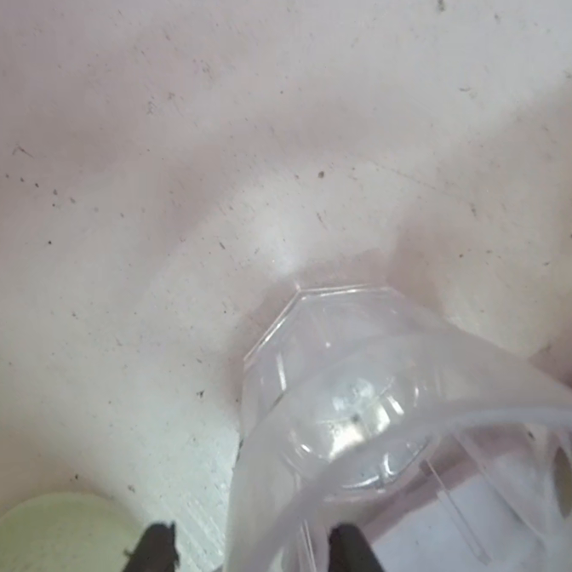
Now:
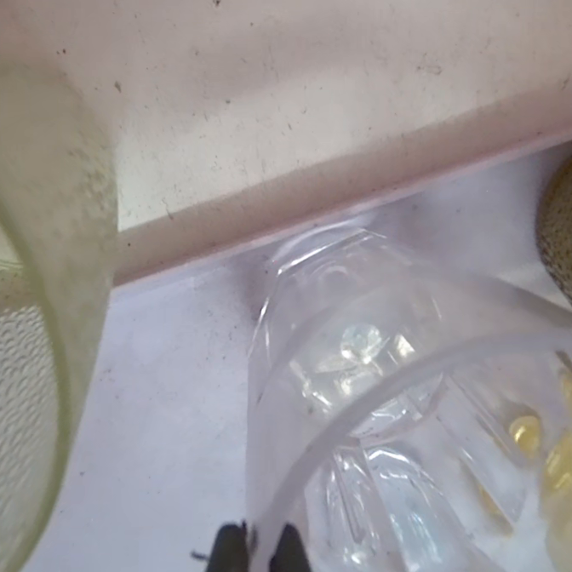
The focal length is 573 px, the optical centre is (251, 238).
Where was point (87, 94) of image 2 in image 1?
[105, 501]
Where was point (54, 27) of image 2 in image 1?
[63, 458]
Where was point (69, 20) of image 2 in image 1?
[74, 449]
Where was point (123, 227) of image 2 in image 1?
out of view
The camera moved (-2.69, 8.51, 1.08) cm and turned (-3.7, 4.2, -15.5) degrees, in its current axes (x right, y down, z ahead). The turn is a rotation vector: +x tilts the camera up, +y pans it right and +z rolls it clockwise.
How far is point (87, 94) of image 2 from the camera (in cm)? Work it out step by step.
Match in image 1: (105, 501)
Lens distortion: small, but non-square pixels can throw off triangulation
Depth ≈ 16.2 cm
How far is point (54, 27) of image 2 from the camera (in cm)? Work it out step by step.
Match in image 1: (63, 458)
Lens distortion: small, but non-square pixels can throw off triangulation
Depth ≈ 15.6 cm
